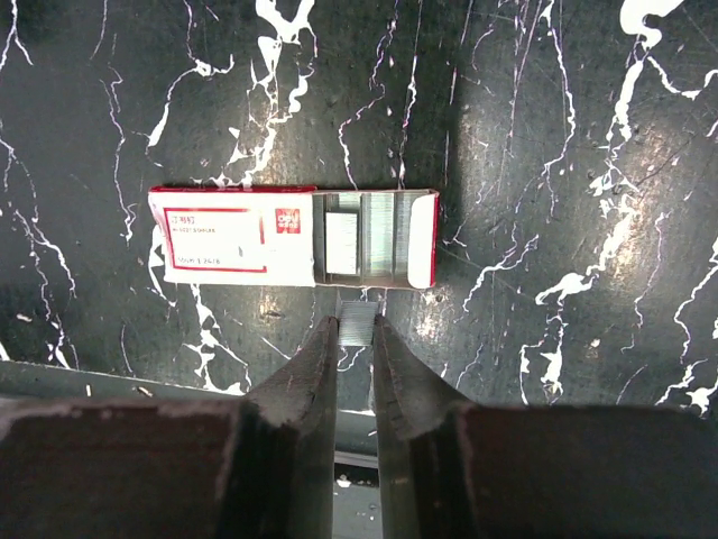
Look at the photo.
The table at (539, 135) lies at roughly 0.162 metres from the camera.
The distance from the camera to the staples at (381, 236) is 0.174 metres.
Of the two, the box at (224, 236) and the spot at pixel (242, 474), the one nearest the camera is the spot at pixel (242, 474).
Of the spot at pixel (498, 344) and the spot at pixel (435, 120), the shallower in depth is the spot at pixel (435, 120).
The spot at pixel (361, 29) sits 0.157 metres from the camera.
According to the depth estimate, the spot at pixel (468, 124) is 0.164 metres from the camera.
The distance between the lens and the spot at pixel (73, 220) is 0.196 metres.
